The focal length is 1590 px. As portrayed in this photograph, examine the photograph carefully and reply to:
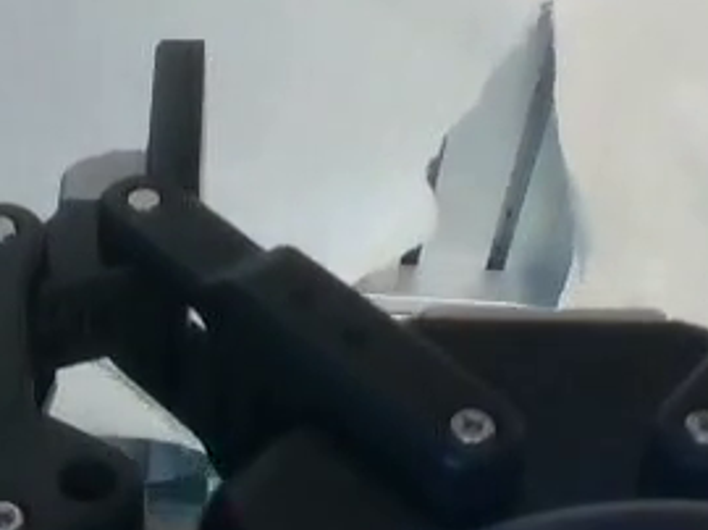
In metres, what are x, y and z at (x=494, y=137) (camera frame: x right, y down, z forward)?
(0.059, -0.053, 0.672)

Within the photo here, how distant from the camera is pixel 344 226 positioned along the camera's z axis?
71.4 cm

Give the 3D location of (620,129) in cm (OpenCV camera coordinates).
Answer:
(11.0, -5.6, 66.9)

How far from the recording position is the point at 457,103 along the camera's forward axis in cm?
65.7

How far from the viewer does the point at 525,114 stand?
662mm

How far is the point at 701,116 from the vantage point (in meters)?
0.664

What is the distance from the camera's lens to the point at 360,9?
0.620 m

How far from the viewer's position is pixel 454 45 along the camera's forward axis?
63.5 cm

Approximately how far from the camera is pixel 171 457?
0.841m

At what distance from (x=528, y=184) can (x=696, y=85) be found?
0.270ft

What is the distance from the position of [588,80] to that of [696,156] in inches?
2.59

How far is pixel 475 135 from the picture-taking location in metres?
0.671

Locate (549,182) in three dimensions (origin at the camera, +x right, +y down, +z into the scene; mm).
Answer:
(83, -35, 681)

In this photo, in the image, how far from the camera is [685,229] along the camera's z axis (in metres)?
0.714
